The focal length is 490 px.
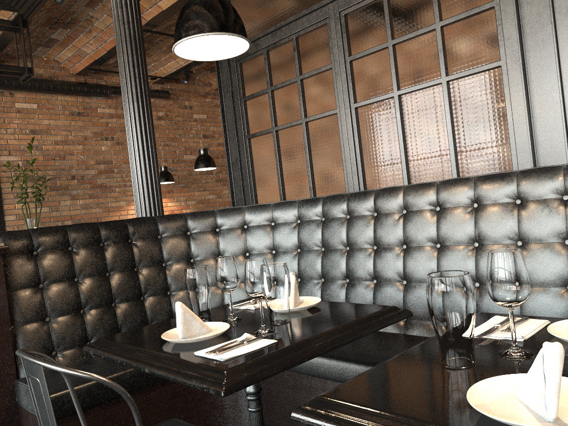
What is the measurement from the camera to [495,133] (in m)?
2.54

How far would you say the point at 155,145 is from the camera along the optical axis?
360 cm

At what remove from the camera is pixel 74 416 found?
210 centimetres

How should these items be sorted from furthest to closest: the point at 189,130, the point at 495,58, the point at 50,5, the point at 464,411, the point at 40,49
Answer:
1. the point at 189,130
2. the point at 40,49
3. the point at 50,5
4. the point at 495,58
5. the point at 464,411

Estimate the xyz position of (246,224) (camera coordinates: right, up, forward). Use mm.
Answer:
(-239, -72, 3099)

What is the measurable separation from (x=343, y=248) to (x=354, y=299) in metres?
0.29

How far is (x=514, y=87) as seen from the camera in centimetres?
243

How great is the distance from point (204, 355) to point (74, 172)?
646 centimetres

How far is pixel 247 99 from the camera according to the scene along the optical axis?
153 inches

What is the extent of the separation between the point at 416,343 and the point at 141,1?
15.9 feet

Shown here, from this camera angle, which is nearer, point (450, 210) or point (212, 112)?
point (450, 210)

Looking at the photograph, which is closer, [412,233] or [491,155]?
[412,233]

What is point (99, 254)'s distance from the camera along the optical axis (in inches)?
109

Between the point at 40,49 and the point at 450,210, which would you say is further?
the point at 40,49

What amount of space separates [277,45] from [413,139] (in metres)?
1.34

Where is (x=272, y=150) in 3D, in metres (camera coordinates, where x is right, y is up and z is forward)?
(-0.09, 0.48, 3.75)

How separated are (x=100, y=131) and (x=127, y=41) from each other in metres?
4.30

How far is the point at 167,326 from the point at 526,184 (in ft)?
5.09

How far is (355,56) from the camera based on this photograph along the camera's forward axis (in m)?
3.11

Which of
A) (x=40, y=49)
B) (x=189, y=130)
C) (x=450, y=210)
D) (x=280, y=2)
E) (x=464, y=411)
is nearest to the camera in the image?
(x=464, y=411)

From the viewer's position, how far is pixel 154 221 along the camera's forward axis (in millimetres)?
3027

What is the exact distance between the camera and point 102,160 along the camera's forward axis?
7.47 metres

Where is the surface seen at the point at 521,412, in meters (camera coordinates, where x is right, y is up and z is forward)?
(0.41, -0.34, 0.85)
